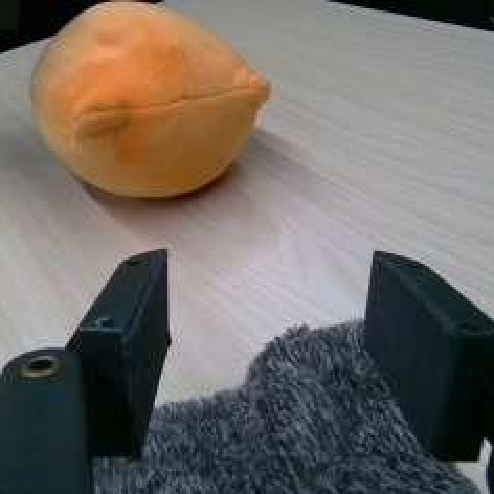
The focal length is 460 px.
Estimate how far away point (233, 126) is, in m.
0.251
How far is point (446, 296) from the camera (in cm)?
8.1
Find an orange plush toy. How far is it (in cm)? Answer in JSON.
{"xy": [147, 93], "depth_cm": 22.7}
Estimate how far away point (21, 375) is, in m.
0.065
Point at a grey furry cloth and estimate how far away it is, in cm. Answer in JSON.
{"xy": [300, 436], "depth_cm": 13.4}
